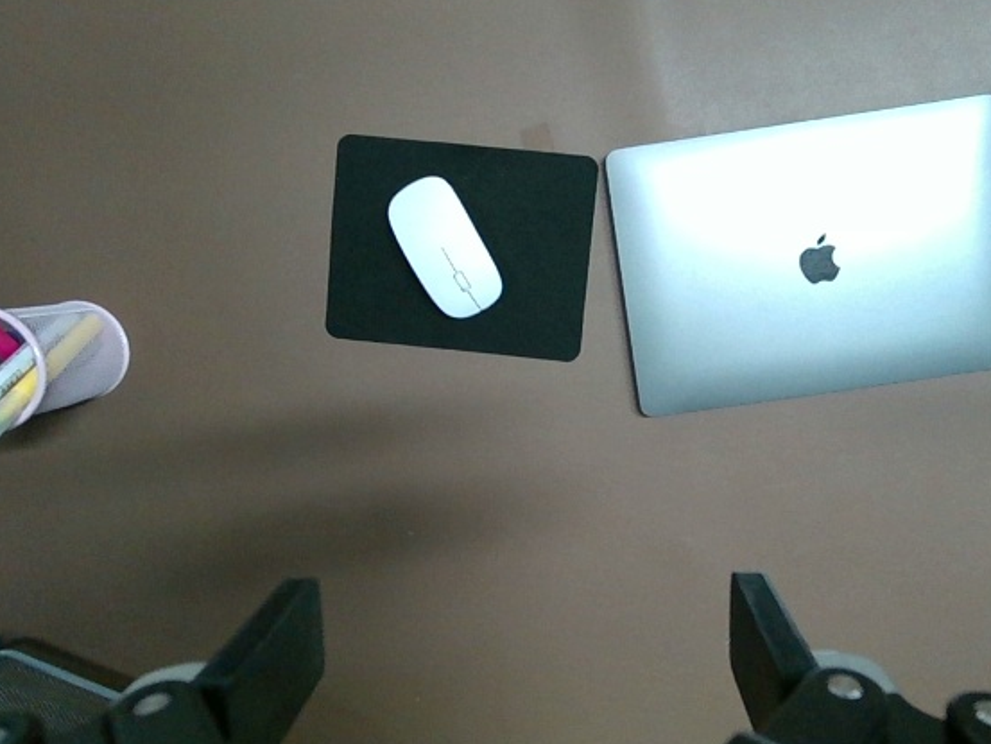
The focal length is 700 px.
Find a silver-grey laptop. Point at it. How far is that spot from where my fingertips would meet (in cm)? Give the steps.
Where the fingertips would meet: at (530, 591), depth ≈ 16.4 cm
Silver-grey laptop: at (816, 257), depth ≈ 53.9 cm
Ahead = object depth - fingertip depth = 53.9 - 16.4 = 37.5 cm
Right of the fingertips ≈ 19.9 cm
Down from the fingertips ≈ -11.8 cm
Distance = sqrt(ahead^2 + right^2 + down^2) = sqrt(37.5^2 + 19.9^2 + (-11.8)^2) = 44.1 cm
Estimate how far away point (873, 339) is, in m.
0.544
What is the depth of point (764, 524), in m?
0.566
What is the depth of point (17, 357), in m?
0.452
